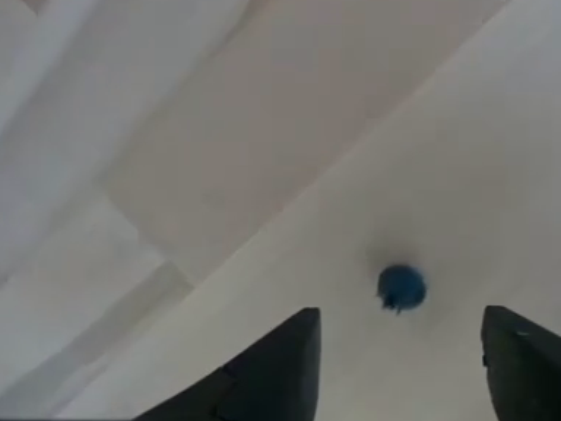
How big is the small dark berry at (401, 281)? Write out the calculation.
True size ≈ 1.5 cm
Edge pixels: (401, 263), (401, 312)
Apparent size = 312 − 263 = 49 px
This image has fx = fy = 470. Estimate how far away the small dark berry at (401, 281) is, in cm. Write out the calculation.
Distance = focal length × true size ÷ apparent size = 470 × 1.5 ÷ 49 = 14.4 cm
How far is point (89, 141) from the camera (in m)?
0.146
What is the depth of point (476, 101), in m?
0.135
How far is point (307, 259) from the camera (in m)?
0.151
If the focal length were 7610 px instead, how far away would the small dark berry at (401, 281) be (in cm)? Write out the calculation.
Distance = focal length × true size ÷ apparent size = 7610 × 1.5 ÷ 49 = 233.0 cm
